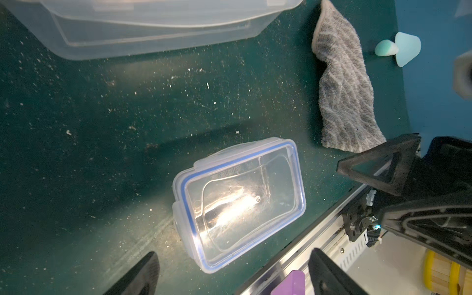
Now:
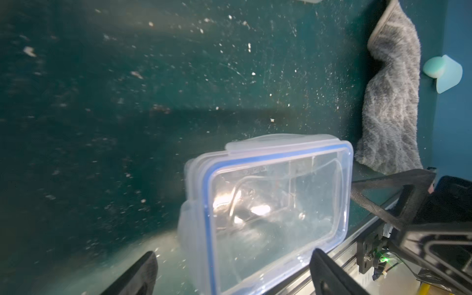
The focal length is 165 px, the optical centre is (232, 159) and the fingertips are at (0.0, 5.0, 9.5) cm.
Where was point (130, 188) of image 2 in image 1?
[141, 203]
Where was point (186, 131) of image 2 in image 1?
[172, 156]
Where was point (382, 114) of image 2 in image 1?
[337, 103]
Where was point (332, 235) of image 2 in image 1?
[295, 210]
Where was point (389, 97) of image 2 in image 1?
[336, 90]
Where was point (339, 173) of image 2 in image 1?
[289, 163]
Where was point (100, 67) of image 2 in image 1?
[109, 129]
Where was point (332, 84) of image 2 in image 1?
[285, 91]
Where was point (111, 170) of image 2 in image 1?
[127, 193]
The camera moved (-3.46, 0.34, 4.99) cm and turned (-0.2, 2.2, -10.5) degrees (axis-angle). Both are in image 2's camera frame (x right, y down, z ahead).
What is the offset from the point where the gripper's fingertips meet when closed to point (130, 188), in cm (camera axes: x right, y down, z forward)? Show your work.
Match in image 1: (141, 203)
Lens distortion: small
Without the rotation = (141, 203) rotated by (0.2, -2.2, 10.5) degrees = (126, 185)
Disparity in x = 126 - 130 = -4 px, too small to triangulate
Depth ≈ 11.0 cm
Right of the camera = (x - centre x) × depth / focal length = (130 - 232) × 11.0 / 165 = -6.8 cm
Down from the camera = (y - centre y) × depth / focal length = (188 - 159) × 11.0 / 165 = 1.9 cm
From the fingertips = (right, down, depth) - fingertips = (-6.8, 1.9, 11.0) - (0.0, 5.0, 9.5) = (-6.8, -3.1, 1.5) cm
Would closing now pinch that exact spot? no
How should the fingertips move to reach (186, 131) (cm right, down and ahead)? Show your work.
Match in image 1: (172, 156)
Lens distortion: small
Without the rotation = (172, 156) rotated by (0.2, -2.2, 10.5) degrees = (166, 144)
Disparity in x = 166 - 186 = -20 px
Pixels from centre = 166 - 232 = -66 px
Depth = (focal length × move right - pixels from centre × move ahead) / disparity = (165 × (-3.46) - (-66) × 4.99) / (-20) = (-570.9 - (-329.34)) / (-20) = -241.56 / (-20) = 12.1 cm
Right of the camera ≈ -3.4 cm
Down from the camera ≈ -1.9 cm
From the fingertips = (right, down, depth) - fingertips = (-3.4, -1.9, 12.1) - (0.0, 5.0, 9.5) = (-3.4, -6.9, 2.6) cm
Would closing now pinch that exact spot? no
